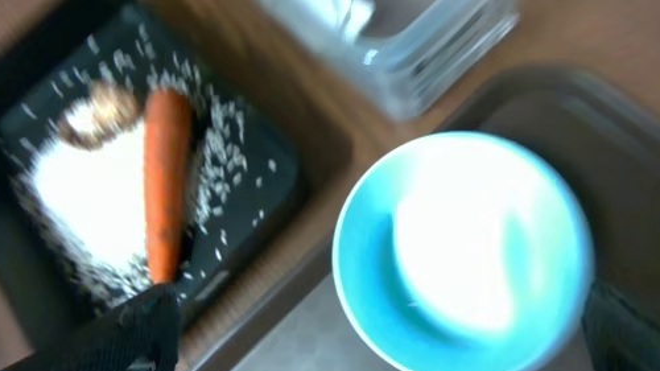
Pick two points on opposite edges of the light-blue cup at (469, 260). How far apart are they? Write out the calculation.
True span ≈ 12.5 cm
Endpoints: (333, 260), (592, 260)
Apparent span = 592 − 333 = 259 px
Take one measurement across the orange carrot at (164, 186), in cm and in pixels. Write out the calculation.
True span ≈ 2.4 cm
Endpoints: (144, 186), (183, 187)
Apparent span = √((183 − 144)² + (187 − 186)²) = 39 px
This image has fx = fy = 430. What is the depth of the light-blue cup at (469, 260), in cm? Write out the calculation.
Distance = focal length × true span / apparent span = 430 × 12.5 / 259 = 20.8 cm
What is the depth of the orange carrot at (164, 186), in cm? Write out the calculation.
Distance = focal length × true span / apparent span = 430 × 2.4 / 39 = 26.5 cm
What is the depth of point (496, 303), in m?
0.23
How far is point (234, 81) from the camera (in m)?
0.33
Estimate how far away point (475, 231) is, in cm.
24.8
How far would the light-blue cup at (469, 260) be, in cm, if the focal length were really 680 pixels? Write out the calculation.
Distance = focal length × true span / apparent span = 680 × 12.5 / 259 = 32.8 cm
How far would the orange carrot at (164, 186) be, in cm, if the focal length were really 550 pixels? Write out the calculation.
Distance = focal length × true span / apparent span = 550 × 2.4 / 39 = 33.8 cm
